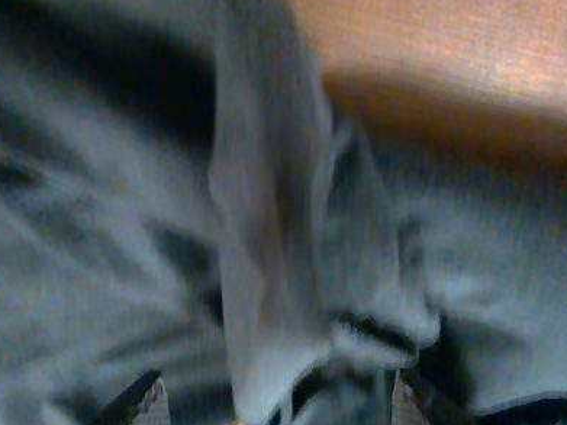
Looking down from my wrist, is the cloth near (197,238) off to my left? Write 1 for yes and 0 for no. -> 1
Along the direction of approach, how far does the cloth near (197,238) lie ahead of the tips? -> About 7.1 cm.
